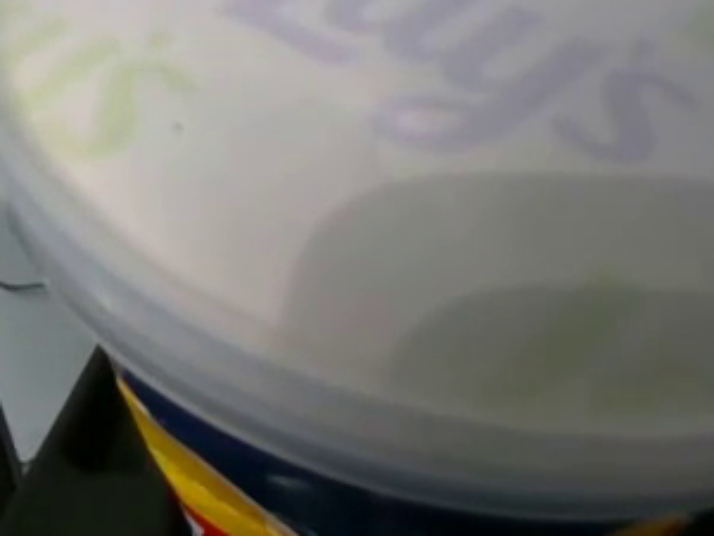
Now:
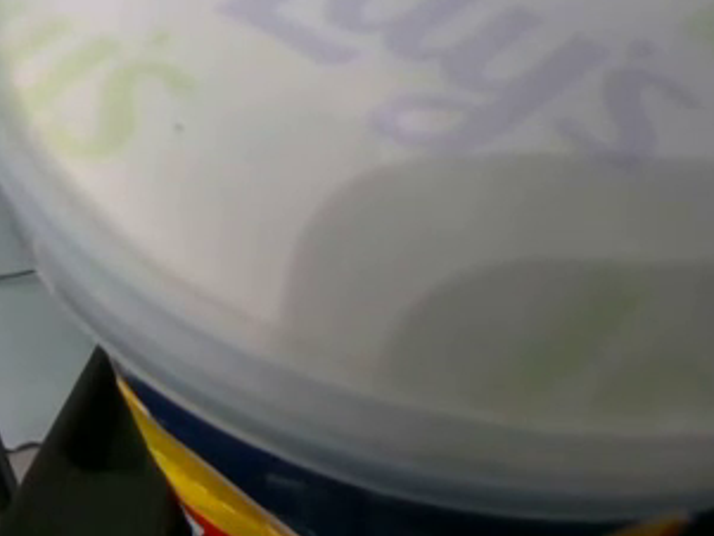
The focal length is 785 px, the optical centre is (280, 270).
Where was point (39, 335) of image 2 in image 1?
[56, 346]
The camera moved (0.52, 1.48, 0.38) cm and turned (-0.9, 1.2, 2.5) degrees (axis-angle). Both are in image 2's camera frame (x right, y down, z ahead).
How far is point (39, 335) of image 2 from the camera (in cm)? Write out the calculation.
In image 1: (56, 346)
Lens distortion: small
Without the rotation = (56, 346) rotated by (0.9, -1.2, -2.5) degrees = (42, 344)
Disparity in y = 344 - 335 = 9 px, too small to triangulate
Depth ~ 130.9 cm
